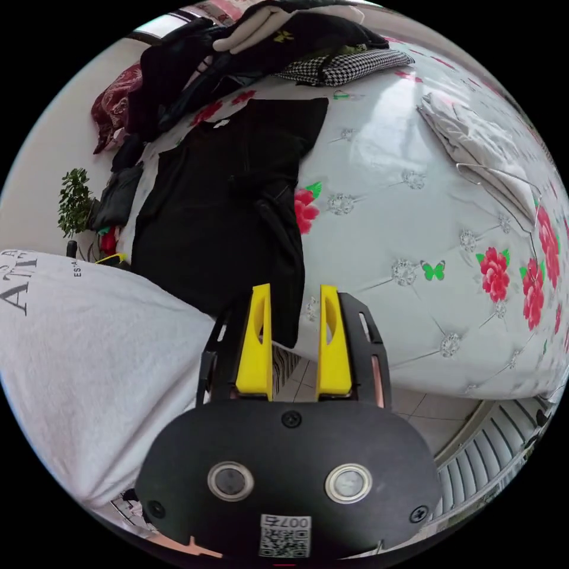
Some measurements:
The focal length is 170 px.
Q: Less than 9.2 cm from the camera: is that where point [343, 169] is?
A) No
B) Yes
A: A) No
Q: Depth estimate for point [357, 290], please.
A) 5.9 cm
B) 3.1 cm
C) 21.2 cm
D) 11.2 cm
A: C) 21.2 cm
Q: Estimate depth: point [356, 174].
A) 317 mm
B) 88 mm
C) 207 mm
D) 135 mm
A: C) 207 mm
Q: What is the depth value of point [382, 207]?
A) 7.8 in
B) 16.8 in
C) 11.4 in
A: A) 7.8 in
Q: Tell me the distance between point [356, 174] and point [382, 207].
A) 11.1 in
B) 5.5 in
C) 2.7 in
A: C) 2.7 in
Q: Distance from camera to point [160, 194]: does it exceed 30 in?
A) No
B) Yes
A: A) No
